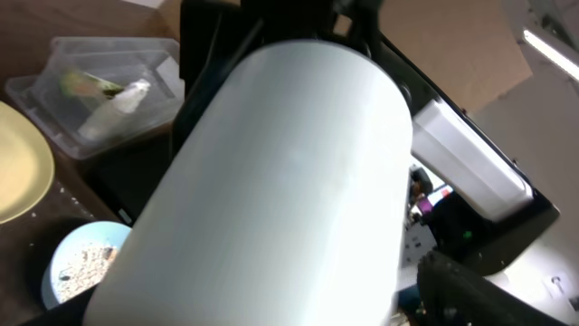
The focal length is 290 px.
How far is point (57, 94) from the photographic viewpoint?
416 mm

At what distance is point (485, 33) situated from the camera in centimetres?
85.3

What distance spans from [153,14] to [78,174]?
0.65m

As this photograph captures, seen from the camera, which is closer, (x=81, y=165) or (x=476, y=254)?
(x=476, y=254)

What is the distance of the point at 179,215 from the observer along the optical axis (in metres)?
0.07

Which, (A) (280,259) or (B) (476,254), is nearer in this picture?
(A) (280,259)

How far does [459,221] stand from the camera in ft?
1.18

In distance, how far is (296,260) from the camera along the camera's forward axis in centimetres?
6.4

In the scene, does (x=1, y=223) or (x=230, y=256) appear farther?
(x=1, y=223)

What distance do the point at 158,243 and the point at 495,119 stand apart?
4.26 meters

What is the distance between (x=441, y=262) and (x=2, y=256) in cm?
40.9

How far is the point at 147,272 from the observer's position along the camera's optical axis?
0.06 meters

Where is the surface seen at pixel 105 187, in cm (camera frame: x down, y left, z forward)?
(3.6, 27.0, 42.3)

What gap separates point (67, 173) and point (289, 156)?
1.453 feet

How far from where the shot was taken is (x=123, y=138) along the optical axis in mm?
507

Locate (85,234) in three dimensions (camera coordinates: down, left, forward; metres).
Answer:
(0.085, 0.248, 0.350)

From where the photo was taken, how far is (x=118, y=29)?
2.218 feet

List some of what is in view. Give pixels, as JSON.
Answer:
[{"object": "napkin", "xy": [114, 100]}, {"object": "cup", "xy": [289, 181]}]
